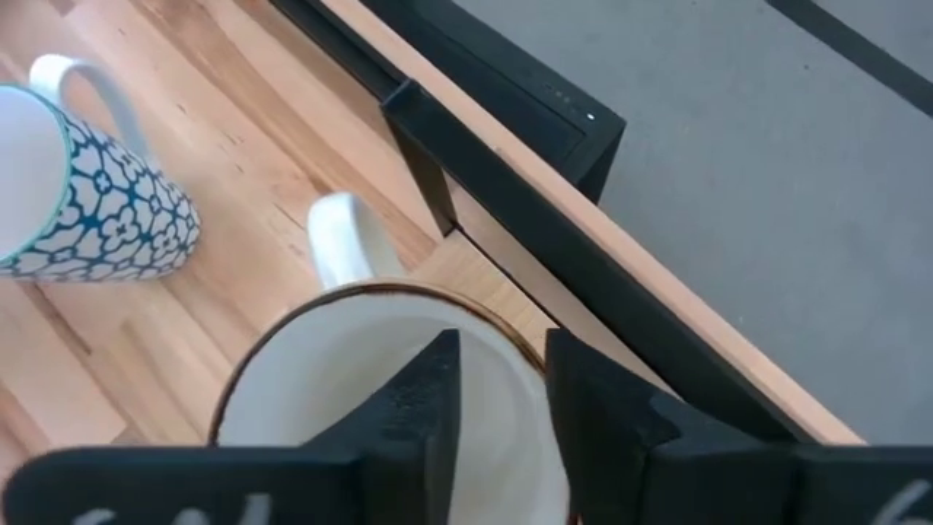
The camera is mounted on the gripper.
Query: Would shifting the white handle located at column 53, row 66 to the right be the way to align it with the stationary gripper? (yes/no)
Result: Yes.
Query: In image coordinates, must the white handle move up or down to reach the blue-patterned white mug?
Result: down
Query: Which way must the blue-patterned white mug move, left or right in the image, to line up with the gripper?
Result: right
